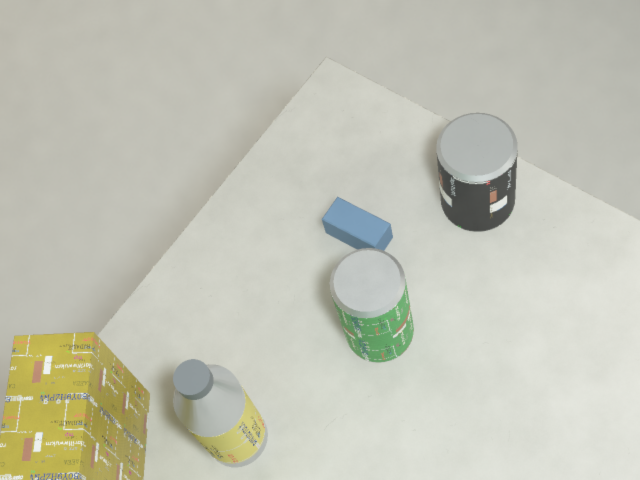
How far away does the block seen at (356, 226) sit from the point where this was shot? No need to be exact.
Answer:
Roughly 1.04 meters from the viewpoint.
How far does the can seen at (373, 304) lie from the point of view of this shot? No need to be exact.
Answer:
Approximately 0.90 meters.
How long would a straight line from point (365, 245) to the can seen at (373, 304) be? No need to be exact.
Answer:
About 0.14 meters apart.
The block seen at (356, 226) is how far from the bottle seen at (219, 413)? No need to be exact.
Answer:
About 0.26 meters, straight-line.
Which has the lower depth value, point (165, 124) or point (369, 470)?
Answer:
Going with point (369, 470).
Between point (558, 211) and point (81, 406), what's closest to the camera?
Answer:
Point (81, 406) is nearer.
